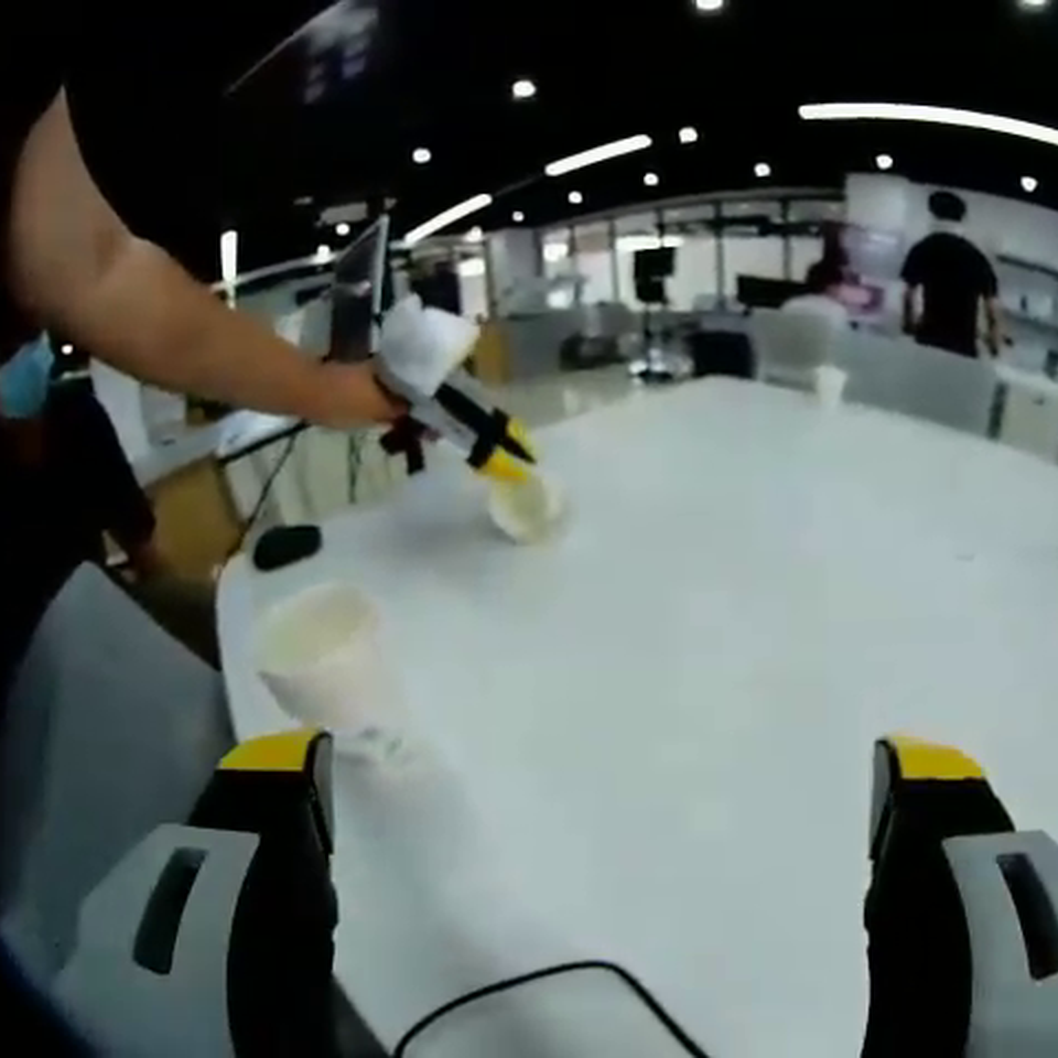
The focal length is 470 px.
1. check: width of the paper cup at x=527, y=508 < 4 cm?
nope
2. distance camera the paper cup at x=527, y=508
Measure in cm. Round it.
47 cm
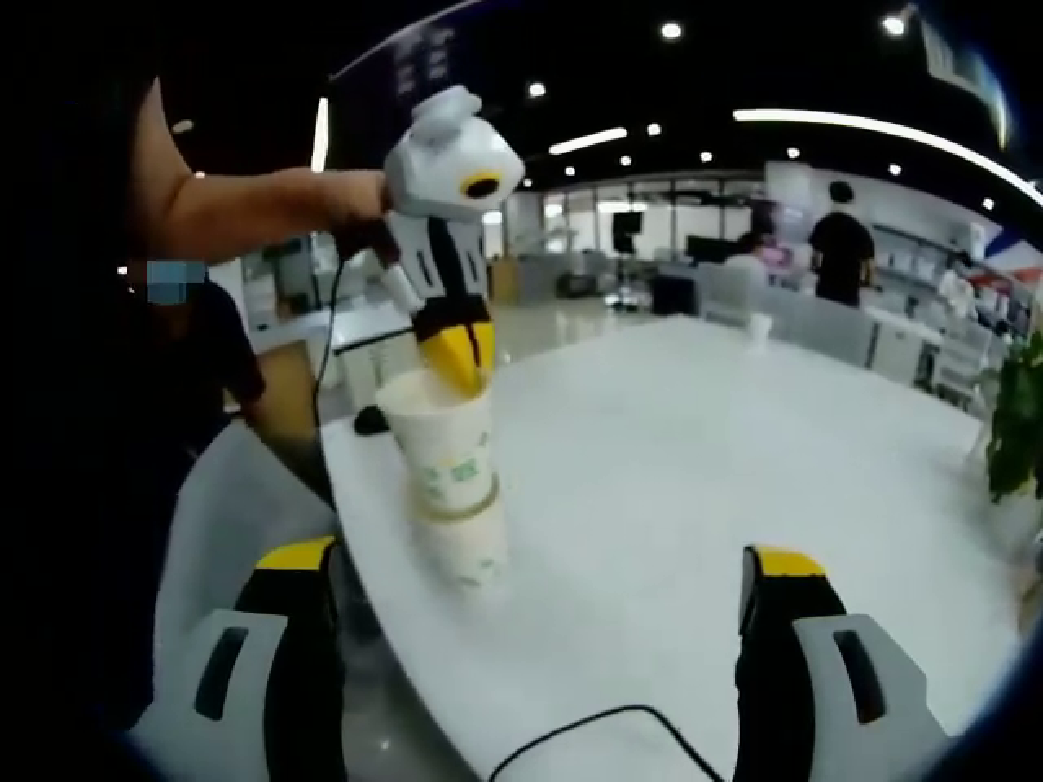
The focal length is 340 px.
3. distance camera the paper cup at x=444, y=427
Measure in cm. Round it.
19 cm
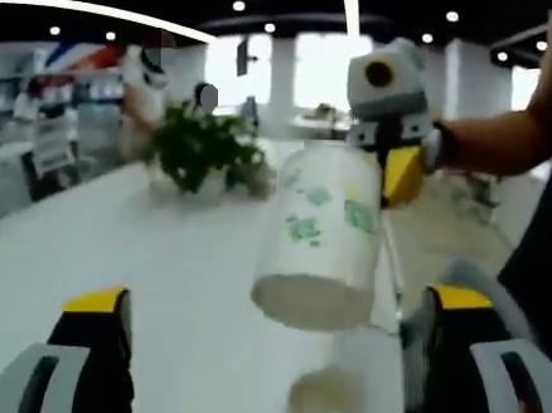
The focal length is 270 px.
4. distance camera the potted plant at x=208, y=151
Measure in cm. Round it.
77 cm
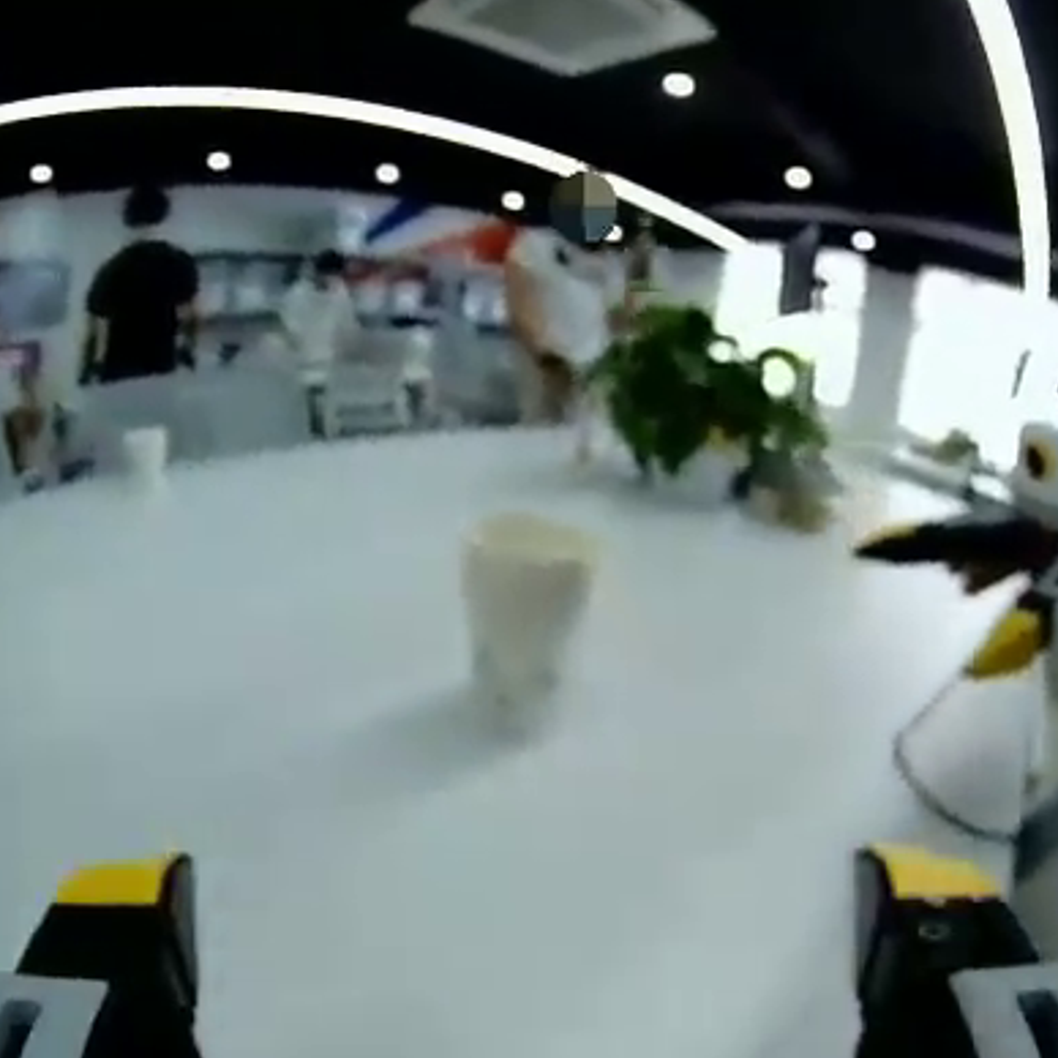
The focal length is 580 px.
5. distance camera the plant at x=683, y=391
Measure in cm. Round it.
76 cm
